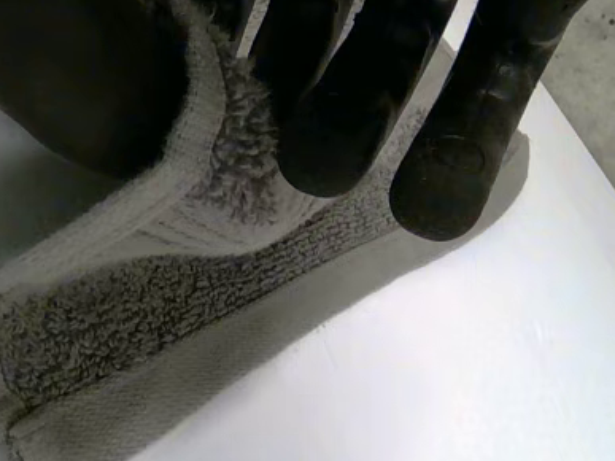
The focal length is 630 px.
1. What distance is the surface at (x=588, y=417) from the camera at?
I'd estimate 36.9 cm.
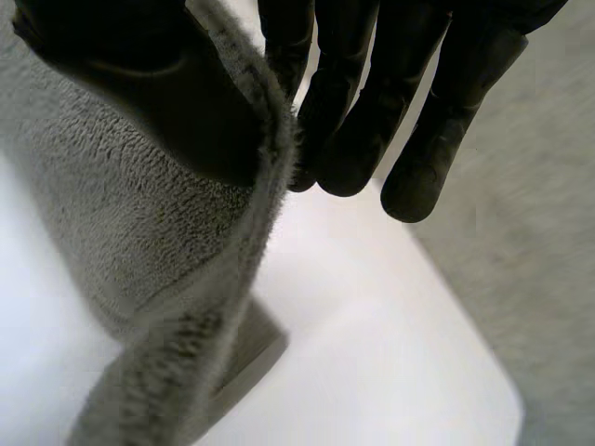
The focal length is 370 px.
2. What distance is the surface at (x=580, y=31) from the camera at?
I'd estimate 51.8 cm.
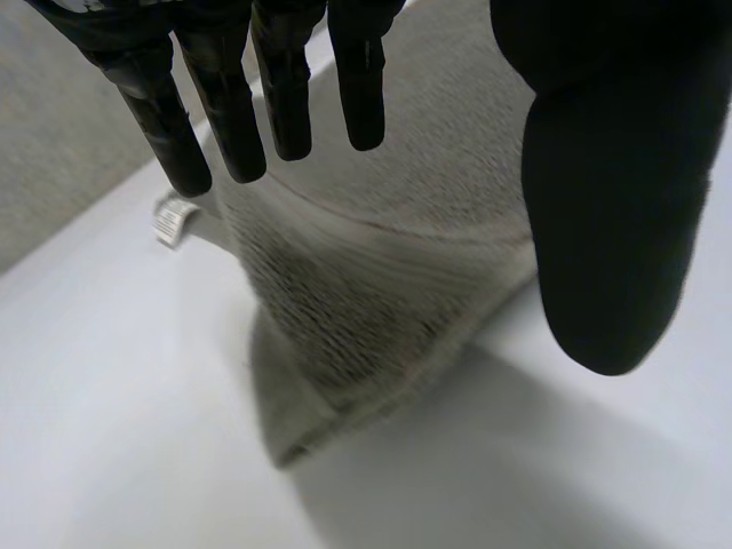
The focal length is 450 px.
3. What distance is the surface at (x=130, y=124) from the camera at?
I'd estimate 61.4 cm.
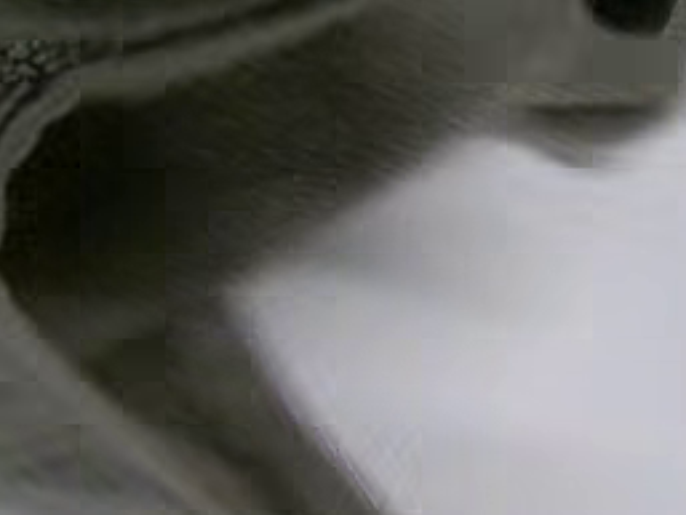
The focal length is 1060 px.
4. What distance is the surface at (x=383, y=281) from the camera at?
I'd estimate 33.2 cm.
